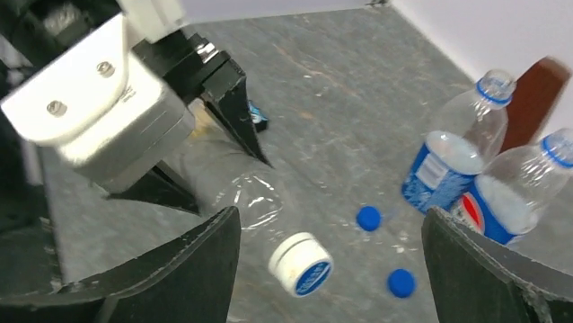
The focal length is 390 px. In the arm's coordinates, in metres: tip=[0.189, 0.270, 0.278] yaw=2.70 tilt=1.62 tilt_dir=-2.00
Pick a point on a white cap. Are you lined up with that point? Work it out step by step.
White cap: at (302, 260)
Where the gripper would land if it went straight down: (304, 296)
Offset right in the image ≈ -0.004 m
Offset up in the image ≈ 0.014 m
Image right, in the arm's axes = (cos(yaw), sin(yaw)) = (cos(2.70), sin(2.70)) = (-0.904, 0.427)
Image up, in the arm's axes = (-sin(yaw), cos(yaw)) = (-0.427, -0.904)
Move = offset right × image right + offset up × image up = -0.004 × (-0.904, 0.427) + 0.014 × (-0.427, -0.904) = (-0.002, -0.014) m
Target = tip + move = (0.189, 0.270) + (-0.002, -0.014) = (0.187, 0.256) m
Distance to move = √((-0.002)² + (-0.014)²) = 0.014 m
Lined up (within 0.02 m)? 0.014 < 0.02, so yes
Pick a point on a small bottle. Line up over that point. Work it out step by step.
Small bottle: at (230, 179)
Where the gripper would land if it went straight down: (304, 296)
Offset right in the image ≈ -0.050 m
Offset up in the image ≈ 0.064 m
Image right, in the arm's axes = (cos(yaw), sin(yaw)) = (cos(2.70), sin(2.70)) = (-0.904, 0.427)
Image up, in the arm's axes = (-sin(yaw), cos(yaw)) = (-0.427, -0.904)
Move = offset right × image right + offset up × image up = -0.050 × (-0.904, 0.427) + 0.064 × (-0.427, -0.904) = (0.018, -0.079) m
Target = tip + move = (0.189, 0.270) + (0.018, -0.079) = (0.207, 0.191) m
Distance to move = √(0.018² + (-0.079)²) = 0.081 m
Lined up before the move (within 0.02 m)? 0.081 ≥ 0.02, so no
